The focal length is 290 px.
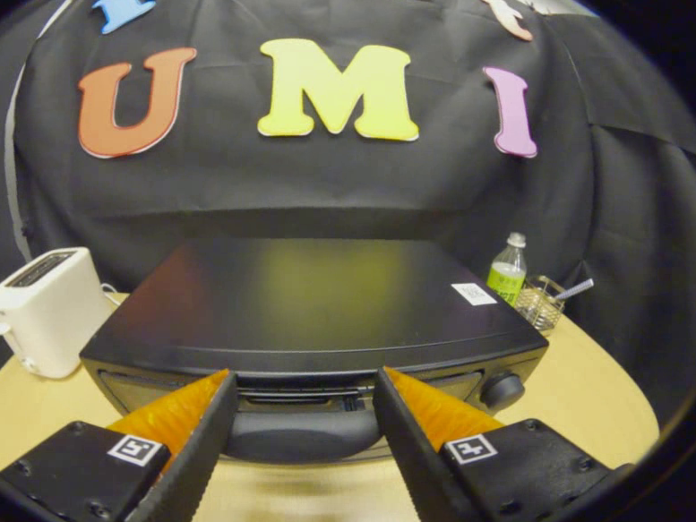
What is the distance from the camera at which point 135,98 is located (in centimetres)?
40.1

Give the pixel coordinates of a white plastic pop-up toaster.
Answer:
(50, 309)

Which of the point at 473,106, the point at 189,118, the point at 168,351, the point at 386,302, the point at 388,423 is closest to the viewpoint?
the point at 388,423

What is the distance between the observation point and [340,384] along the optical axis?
0.138 metres

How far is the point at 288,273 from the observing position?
0.796 ft

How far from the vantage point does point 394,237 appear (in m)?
0.637

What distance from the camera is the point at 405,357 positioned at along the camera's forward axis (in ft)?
0.497

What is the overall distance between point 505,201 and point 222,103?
28.36 inches

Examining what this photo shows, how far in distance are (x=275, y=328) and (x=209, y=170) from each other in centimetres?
48.7

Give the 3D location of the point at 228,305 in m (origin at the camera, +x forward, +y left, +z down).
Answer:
(0.185, 0.081, 0.036)

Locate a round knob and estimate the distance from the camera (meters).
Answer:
[502,389], 0.161 meters

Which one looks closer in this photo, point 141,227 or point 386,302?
point 386,302

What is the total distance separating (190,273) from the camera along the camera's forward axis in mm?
225

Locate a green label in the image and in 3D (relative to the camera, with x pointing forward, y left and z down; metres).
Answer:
(508, 270), at (0.408, -0.257, 0.017)

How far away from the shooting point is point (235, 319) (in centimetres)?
17.1

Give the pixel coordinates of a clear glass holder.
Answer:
(539, 303)

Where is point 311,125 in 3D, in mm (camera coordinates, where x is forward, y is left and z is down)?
(520, 65, -314)

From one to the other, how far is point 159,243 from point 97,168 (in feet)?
0.888

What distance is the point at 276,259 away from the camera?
270mm

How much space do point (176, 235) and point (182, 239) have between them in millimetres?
17
